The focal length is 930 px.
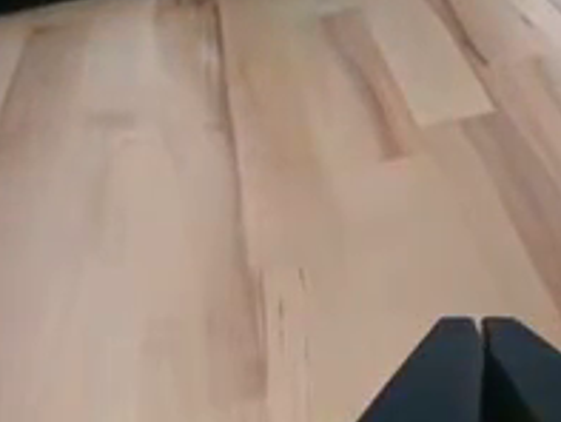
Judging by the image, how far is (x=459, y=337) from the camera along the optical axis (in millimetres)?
97

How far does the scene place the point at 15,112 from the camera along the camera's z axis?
1.894 feet

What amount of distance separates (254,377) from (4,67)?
38.4 cm

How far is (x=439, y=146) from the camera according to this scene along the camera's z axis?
0.45 metres

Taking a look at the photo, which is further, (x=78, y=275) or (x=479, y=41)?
(x=479, y=41)

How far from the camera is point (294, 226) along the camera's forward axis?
1.365 ft

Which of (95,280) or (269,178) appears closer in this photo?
(95,280)

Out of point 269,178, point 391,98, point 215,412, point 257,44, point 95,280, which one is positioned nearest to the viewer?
point 215,412

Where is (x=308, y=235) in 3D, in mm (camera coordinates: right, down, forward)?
(14, 11, 408)

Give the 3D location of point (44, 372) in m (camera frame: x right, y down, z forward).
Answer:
(-0.088, 0.061, 0.366)

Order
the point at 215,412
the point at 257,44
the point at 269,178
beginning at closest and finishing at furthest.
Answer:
the point at 215,412, the point at 269,178, the point at 257,44

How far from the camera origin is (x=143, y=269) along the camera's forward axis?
16.21 inches

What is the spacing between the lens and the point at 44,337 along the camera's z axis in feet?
1.26

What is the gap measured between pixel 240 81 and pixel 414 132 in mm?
133

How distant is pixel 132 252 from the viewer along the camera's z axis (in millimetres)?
424

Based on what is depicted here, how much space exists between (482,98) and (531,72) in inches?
1.48

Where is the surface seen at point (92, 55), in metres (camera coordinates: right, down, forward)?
(-0.122, -0.103, 0.631)

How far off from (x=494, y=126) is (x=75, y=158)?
224 mm

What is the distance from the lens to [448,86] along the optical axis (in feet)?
1.63

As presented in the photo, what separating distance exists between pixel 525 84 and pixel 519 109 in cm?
2.9

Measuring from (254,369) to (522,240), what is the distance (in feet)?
0.40

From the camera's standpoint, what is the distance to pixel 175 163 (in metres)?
0.48

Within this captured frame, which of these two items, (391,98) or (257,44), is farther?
(257,44)
